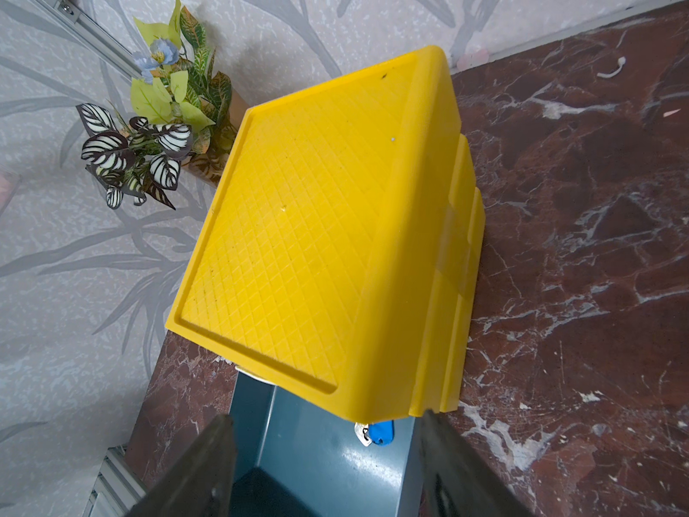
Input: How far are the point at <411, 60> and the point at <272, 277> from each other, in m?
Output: 0.156 meters
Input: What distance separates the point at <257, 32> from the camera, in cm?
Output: 49.5 centimeters
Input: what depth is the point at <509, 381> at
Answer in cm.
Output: 29.4 centimeters
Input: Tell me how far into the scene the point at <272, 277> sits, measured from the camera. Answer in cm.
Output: 18.9 centimeters
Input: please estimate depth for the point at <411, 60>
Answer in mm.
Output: 186 millimeters
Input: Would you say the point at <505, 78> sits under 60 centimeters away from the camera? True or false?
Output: true
